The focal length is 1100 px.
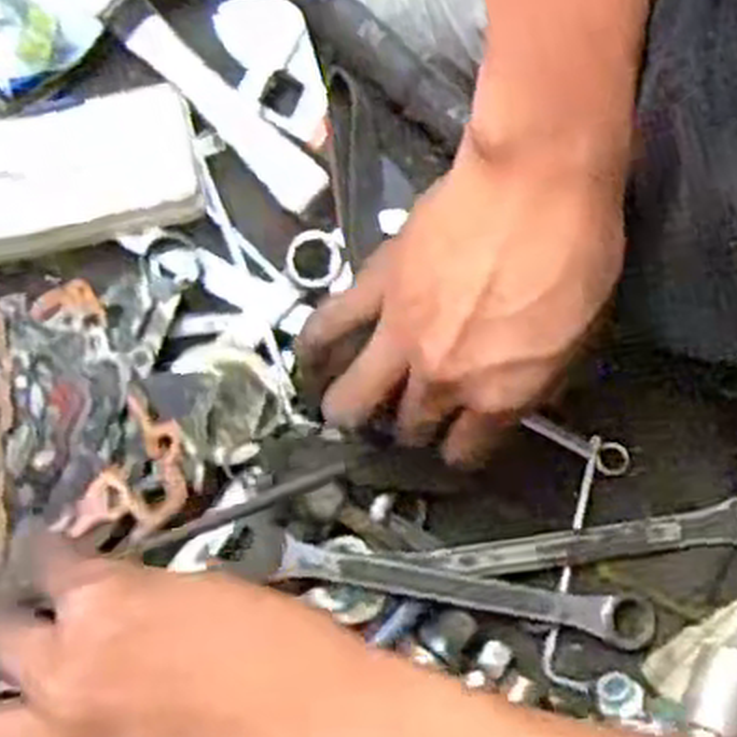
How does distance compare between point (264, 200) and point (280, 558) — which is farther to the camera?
point (264, 200)

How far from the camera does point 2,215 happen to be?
19.51 inches

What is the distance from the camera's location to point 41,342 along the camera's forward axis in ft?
1.604

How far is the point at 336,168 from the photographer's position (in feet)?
1.717

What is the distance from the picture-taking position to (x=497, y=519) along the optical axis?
0.509 m

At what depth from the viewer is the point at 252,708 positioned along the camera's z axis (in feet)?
1.038

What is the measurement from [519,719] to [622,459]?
0.223 metres

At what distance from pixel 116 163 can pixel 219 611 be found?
0.254 metres

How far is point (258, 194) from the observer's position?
532 mm

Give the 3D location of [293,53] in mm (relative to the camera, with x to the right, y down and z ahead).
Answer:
(-37, -155, 534)

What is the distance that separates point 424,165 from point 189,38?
133 mm

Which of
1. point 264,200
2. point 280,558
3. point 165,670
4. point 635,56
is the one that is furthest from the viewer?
point 264,200

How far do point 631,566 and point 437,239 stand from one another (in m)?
0.197

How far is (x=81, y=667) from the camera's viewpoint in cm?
31.4

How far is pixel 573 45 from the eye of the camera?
37.1 cm

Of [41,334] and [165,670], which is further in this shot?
[41,334]

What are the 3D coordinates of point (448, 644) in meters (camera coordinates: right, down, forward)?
(0.034, 0.118, 0.484)

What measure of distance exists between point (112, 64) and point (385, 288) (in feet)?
0.737

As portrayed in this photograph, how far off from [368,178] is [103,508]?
19.4cm

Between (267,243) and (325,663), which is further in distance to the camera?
(267,243)

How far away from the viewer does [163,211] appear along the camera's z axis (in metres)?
0.507

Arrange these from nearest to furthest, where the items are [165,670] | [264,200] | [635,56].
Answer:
[165,670]
[635,56]
[264,200]

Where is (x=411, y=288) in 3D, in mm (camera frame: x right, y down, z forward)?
(16, -29, 402)
